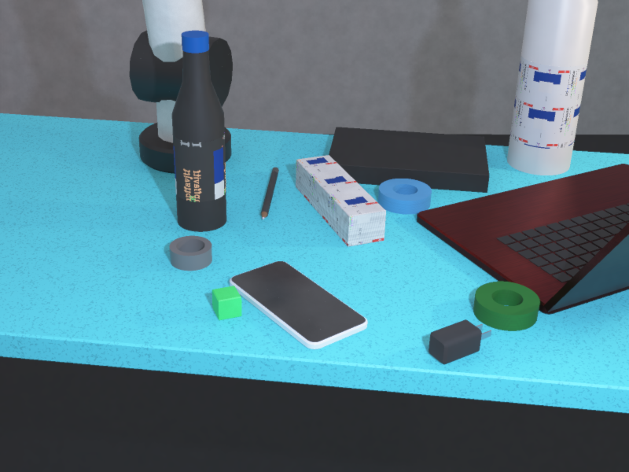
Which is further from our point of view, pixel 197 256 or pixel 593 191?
pixel 593 191

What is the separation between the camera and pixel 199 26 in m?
1.162

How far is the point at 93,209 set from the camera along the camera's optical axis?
1124 mm

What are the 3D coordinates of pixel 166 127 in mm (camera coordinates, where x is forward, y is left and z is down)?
(1224, 201, -148)

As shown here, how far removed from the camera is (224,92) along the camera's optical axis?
4.048 feet

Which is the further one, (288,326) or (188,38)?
(188,38)

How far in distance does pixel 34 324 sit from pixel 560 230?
0.609m

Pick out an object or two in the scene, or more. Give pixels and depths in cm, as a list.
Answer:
- charger (456,341): 84.6 cm
- block (226,303): 90.4 cm

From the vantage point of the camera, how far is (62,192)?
3.823 ft

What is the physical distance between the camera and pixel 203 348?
86.7 cm

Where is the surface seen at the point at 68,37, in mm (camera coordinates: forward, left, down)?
(3657, 995, -804)

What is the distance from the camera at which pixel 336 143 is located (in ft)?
4.150

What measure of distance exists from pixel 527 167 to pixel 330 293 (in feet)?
1.450

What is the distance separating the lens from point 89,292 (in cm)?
95.3

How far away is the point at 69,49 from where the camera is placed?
12.073ft

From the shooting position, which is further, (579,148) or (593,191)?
(579,148)

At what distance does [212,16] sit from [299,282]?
2.873 m

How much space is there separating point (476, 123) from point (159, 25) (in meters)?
2.946
